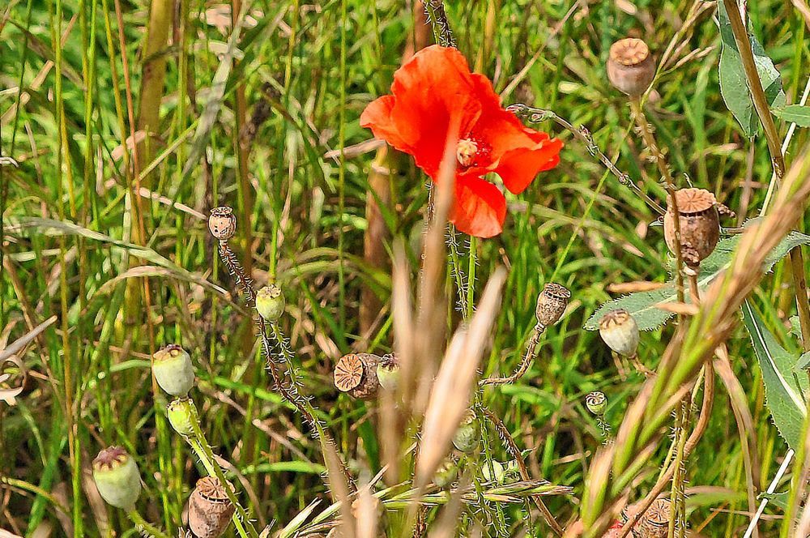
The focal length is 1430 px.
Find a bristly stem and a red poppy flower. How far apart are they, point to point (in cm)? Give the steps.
Bristly stem: pixel (588, 143), depth ≈ 34.9 cm
Red poppy flower: pixel (478, 127), depth ≈ 39.1 cm
Difference across the image ≈ 2.6 cm
Depth difference = 39.1 - 34.9 = 4.2 cm
Total distance = sqrt(difference across the image^2 + depth difference^2) = sqrt(2.6^2 + 4.2^2) = 4.9 cm
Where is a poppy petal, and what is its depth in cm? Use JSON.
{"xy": [527, 164], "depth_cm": 37.8}
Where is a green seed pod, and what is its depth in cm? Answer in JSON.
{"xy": [117, 477], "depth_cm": 32.1}
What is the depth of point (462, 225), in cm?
36.0
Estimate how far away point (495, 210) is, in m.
0.36
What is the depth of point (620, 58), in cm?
34.3
